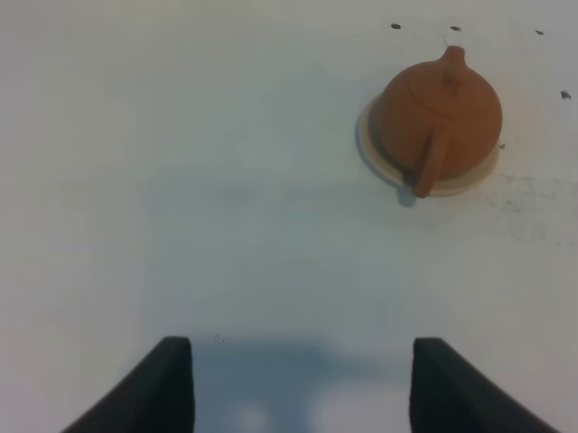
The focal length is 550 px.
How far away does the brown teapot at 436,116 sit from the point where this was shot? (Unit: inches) ~14.3 inches
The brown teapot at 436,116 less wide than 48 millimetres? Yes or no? no
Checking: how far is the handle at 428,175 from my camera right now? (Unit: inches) ~14.5 inches
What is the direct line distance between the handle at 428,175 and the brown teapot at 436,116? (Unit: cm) ~3.9 centimetres
